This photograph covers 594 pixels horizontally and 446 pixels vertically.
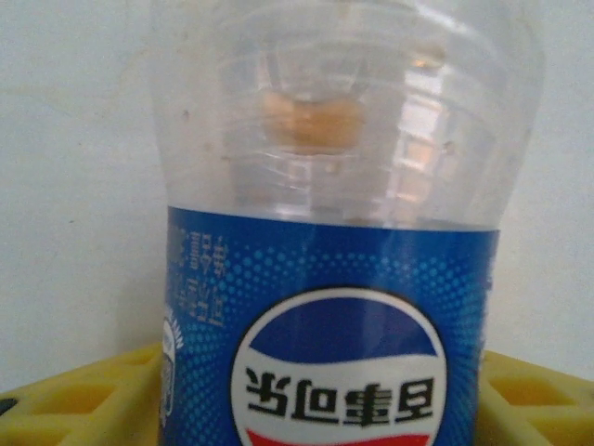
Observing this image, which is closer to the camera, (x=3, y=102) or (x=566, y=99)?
(x=3, y=102)

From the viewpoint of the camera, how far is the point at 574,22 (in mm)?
105

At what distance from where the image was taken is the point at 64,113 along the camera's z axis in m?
0.088

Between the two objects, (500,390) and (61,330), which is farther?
(61,330)

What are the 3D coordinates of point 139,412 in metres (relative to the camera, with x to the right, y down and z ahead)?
(-0.029, 0.034, 0.066)

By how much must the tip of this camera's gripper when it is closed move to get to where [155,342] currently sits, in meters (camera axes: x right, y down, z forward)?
(-0.039, -0.004, 0.001)

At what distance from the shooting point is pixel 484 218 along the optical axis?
0.344ft

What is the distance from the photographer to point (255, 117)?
8.8 centimetres

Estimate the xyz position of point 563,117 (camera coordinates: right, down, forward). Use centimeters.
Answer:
(7.9, -3.1, 10.6)

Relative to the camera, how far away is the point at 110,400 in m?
0.063

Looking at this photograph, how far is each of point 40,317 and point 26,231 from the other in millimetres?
22

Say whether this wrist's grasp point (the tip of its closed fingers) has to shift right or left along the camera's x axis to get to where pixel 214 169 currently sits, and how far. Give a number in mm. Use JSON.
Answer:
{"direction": "left", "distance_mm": 22}

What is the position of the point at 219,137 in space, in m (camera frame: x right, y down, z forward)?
(-0.019, -0.021, 0.089)

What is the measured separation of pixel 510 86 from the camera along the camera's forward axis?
0.338 ft

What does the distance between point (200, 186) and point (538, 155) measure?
9.7 centimetres

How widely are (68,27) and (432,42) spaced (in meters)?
0.092

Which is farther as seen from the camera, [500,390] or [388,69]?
[388,69]

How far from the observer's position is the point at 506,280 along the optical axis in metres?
0.108

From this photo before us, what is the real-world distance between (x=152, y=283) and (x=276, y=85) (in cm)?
5.9

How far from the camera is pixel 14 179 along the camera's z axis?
0.087 m

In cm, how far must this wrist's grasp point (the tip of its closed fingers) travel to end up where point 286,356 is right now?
5.4

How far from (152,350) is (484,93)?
0.109 meters

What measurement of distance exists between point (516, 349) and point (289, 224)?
103 mm

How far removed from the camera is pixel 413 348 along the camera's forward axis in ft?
0.143
